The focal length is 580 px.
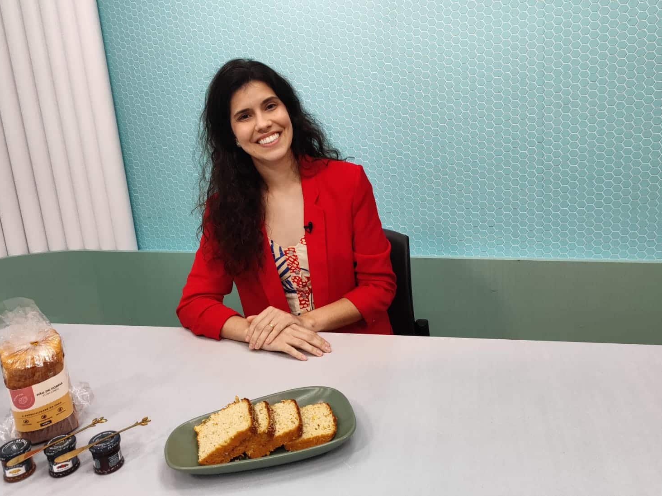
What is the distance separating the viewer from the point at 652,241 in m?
2.35

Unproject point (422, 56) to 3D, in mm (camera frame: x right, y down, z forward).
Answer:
(383, -806, 2409)

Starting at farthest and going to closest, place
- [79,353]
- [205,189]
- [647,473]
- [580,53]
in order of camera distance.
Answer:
[205,189] → [580,53] → [79,353] → [647,473]

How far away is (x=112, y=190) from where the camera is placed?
9.40ft

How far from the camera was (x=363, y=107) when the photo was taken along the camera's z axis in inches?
99.6

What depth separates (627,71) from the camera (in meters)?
2.21

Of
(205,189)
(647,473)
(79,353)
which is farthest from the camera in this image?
(205,189)

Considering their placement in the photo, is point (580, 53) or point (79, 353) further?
point (580, 53)

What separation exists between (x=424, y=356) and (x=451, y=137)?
133 centimetres

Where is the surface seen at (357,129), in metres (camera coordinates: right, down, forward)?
(0.12, -0.53, 2.57)

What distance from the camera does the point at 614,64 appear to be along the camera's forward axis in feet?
7.28

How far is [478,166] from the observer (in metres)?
2.46

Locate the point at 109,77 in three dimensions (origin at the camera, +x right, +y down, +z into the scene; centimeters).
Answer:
(-107, -82, 280)

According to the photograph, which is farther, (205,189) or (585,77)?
(205,189)

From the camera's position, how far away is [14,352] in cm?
115

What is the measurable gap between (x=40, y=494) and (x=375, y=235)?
1154 mm

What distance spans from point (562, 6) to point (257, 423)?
199 centimetres

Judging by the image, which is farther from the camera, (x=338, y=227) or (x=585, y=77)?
(x=585, y=77)

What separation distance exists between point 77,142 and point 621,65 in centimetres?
242

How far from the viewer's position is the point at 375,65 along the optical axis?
2.47 m

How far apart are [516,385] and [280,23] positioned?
1928 mm

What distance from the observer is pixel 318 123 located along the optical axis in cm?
243

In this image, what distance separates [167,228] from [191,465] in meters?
2.09
